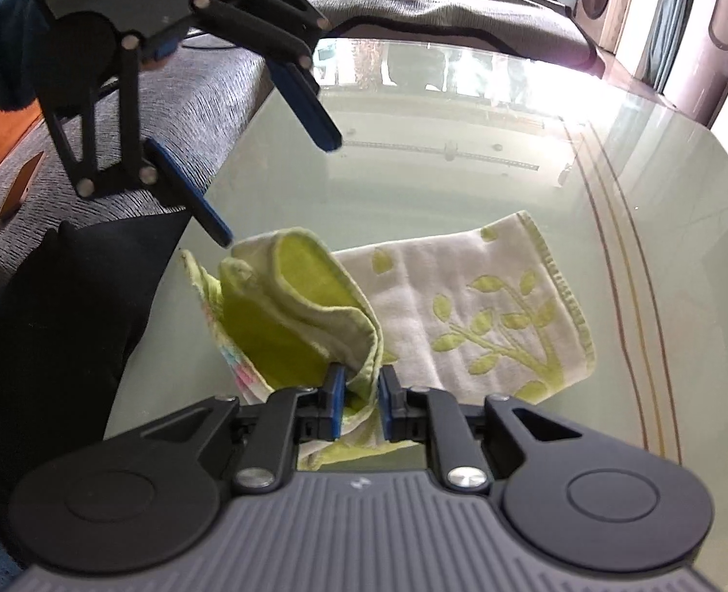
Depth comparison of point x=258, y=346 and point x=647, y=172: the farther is point x=647, y=172.
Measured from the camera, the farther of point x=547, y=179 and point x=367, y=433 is point x=547, y=179.
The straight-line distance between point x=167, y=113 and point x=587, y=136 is 58.3cm.
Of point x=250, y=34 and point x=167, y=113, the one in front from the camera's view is point x=250, y=34.
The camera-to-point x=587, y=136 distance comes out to 27.3cm.
